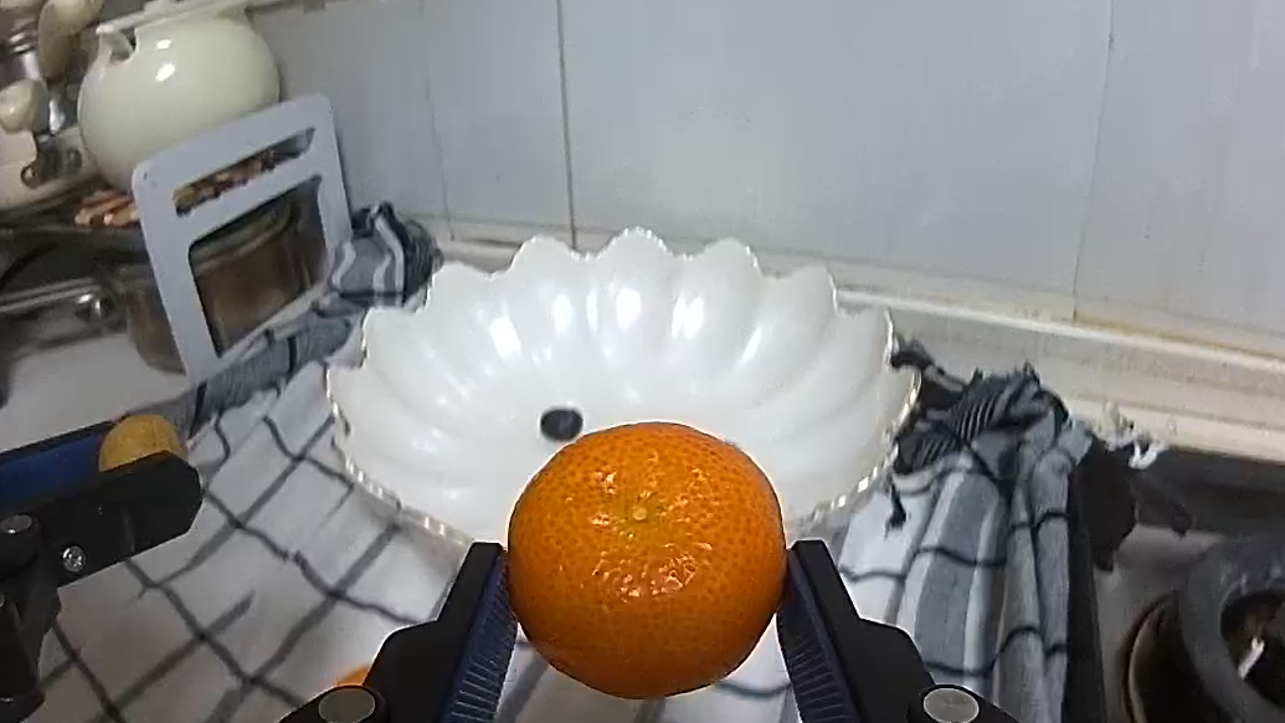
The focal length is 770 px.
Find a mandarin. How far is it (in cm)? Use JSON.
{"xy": [646, 574], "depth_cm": 10.4}
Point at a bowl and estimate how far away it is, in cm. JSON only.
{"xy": [622, 345], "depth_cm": 47.7}
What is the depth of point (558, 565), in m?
0.11
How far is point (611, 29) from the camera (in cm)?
45.8
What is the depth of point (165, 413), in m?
0.42
